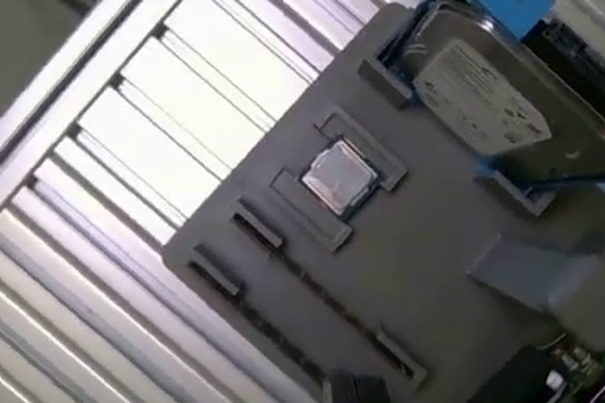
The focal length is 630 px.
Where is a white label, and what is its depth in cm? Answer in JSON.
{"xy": [471, 96], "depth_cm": 29.1}
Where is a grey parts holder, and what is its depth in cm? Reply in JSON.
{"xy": [335, 253], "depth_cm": 36.9}
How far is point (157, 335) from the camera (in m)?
0.377
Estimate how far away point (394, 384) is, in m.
0.370
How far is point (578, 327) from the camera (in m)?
0.236
